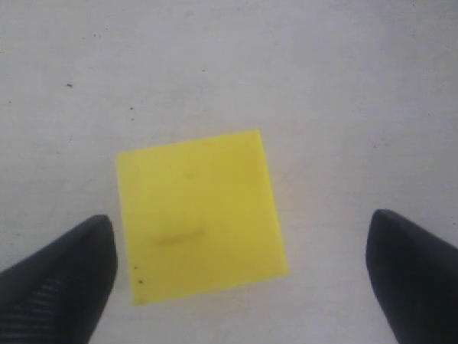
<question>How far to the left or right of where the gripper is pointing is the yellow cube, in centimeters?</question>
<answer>1.5 centimeters to the left</answer>
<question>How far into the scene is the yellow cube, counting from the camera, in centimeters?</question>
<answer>15.2 centimeters</answer>
